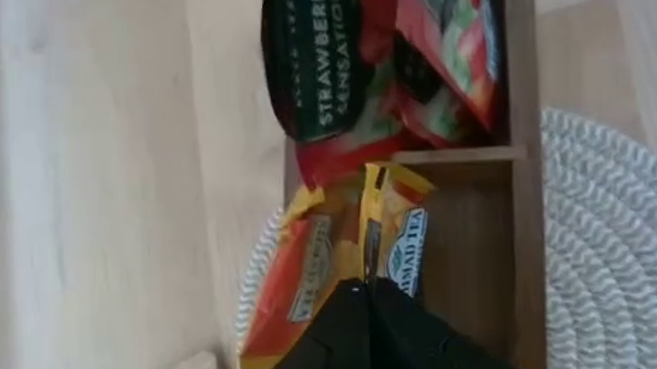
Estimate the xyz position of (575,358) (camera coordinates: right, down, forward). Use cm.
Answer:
(8.9, 6.3, 16.3)

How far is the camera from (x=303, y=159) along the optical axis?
0.116 metres

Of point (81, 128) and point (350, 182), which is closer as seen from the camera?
point (350, 182)

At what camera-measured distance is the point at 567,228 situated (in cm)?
17.0

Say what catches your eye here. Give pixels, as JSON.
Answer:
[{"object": "orange-yellow tea sachet", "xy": [391, 227]}]

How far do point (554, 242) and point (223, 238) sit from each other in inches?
5.58

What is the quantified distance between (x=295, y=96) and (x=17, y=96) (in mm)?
238

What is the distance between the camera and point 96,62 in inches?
9.93

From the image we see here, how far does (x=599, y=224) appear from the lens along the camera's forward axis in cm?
16.7

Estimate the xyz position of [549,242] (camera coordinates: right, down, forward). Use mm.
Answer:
(82, 22, 171)

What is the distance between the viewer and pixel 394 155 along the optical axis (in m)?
0.124

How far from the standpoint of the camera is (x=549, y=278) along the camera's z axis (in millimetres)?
169

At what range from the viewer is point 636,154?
0.546 feet

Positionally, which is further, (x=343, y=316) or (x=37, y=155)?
(x=37, y=155)

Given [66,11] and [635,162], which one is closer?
[635,162]

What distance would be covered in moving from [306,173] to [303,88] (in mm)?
21

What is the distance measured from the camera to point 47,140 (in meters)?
0.257

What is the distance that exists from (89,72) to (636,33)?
0.260 meters
